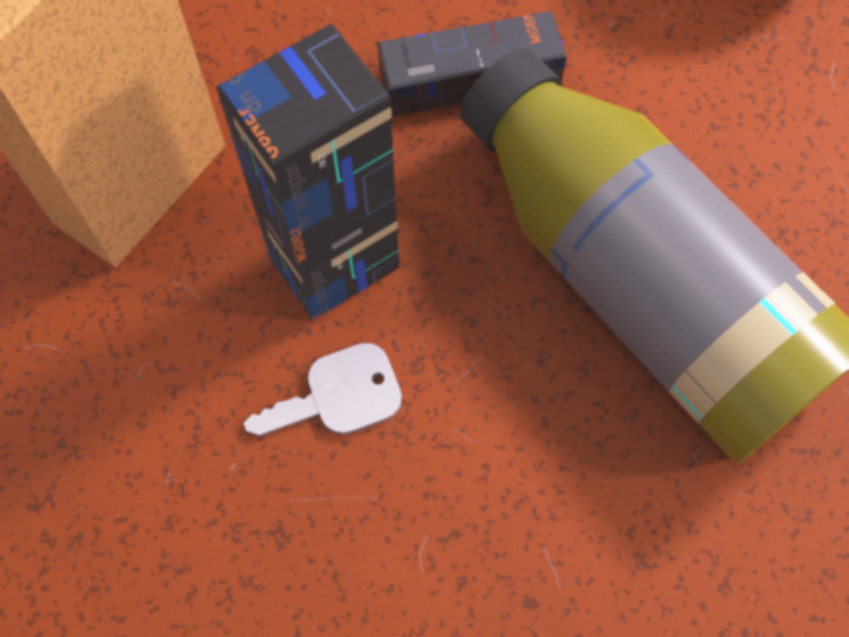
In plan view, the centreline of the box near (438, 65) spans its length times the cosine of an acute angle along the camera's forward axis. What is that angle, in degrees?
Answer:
approx. 78 degrees
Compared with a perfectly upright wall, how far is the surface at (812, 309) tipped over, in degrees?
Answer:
approx. 67 degrees
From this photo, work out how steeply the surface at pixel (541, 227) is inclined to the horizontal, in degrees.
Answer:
approx. 76 degrees
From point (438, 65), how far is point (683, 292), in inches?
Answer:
approx. 4 inches
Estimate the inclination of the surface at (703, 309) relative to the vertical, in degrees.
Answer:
approx. 60 degrees
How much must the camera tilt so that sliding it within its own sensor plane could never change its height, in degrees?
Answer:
approx. 22 degrees
